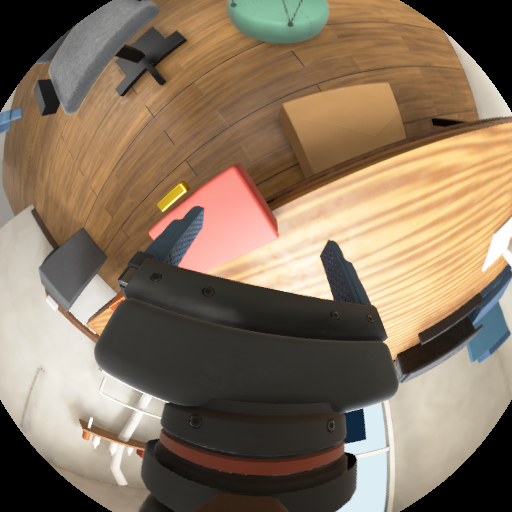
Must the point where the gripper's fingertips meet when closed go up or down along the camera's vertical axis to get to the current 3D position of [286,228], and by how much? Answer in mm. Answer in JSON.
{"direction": "up", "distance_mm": 31}

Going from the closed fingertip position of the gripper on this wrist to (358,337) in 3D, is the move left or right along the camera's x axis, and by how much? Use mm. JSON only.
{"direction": "right", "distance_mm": 32}

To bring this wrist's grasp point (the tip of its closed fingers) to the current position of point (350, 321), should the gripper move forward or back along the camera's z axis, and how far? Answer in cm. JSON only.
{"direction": "back", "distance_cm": 8.8}

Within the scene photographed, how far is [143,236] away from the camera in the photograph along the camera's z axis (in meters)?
1.285

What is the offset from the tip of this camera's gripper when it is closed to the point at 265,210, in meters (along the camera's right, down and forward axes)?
(0.005, -0.048, 0.110)

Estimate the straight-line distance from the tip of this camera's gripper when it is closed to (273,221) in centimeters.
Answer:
13.0

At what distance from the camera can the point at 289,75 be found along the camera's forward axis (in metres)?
0.584

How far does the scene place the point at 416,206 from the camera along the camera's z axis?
25.9cm

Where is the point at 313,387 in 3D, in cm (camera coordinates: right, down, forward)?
(1.7, 3.8, 3.9)

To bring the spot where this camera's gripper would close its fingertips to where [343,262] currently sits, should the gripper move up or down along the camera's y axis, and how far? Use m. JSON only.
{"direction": "down", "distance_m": 0.025}

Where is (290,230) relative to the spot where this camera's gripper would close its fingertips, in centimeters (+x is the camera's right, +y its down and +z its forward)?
(5.6, -2.8, 17.6)

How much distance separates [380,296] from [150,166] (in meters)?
1.398

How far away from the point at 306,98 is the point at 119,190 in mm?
1392

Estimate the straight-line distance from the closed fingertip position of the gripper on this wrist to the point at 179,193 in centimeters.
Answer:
15.0

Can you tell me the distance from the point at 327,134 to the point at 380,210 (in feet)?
1.420

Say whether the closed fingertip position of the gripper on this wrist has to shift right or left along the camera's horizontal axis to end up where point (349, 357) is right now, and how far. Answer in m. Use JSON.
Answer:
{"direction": "right", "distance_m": 0.024}

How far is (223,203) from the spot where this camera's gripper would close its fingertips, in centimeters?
11.7

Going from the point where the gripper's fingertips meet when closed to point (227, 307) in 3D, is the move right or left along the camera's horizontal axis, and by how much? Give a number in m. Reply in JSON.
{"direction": "left", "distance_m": 0.018}

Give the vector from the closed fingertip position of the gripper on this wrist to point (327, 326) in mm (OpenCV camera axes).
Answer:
(18, 47, -92)

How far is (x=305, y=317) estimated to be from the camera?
61mm
